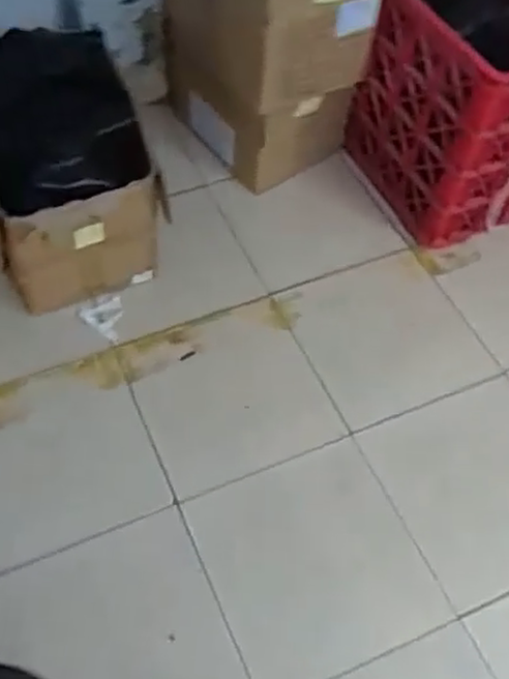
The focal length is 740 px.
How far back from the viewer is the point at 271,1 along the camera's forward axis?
1470mm

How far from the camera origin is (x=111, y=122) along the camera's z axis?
1.628m

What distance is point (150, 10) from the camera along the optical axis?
1.917 metres

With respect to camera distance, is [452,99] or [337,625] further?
[452,99]

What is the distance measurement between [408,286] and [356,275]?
128 mm

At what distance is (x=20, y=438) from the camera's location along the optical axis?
1.547 m

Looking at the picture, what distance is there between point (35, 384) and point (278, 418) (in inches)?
21.25

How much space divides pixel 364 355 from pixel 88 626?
0.815 m

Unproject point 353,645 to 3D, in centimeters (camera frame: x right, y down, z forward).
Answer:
(17.5, 54.8, 137.8)

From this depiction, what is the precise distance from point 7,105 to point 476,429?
1.254 meters

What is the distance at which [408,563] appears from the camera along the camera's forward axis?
4.792 ft

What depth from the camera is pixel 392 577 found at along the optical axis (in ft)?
4.753

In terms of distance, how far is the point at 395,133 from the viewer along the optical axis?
182.7 cm

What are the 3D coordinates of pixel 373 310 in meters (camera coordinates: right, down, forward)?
(0.283, -0.072, 1.782)

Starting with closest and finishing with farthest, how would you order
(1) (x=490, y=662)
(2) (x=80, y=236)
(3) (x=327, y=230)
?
(1) (x=490, y=662) < (2) (x=80, y=236) < (3) (x=327, y=230)

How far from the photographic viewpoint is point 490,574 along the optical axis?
1458 millimetres

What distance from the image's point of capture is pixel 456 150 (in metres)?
1.654

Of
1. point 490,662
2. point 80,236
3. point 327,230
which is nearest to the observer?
point 490,662

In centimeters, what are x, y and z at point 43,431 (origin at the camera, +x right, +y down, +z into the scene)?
(-45.1, 19.5, 156.0)

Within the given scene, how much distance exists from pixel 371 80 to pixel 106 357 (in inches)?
36.86

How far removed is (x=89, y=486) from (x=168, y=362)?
31.5cm

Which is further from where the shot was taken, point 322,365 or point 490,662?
point 322,365

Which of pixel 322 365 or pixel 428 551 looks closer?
pixel 428 551
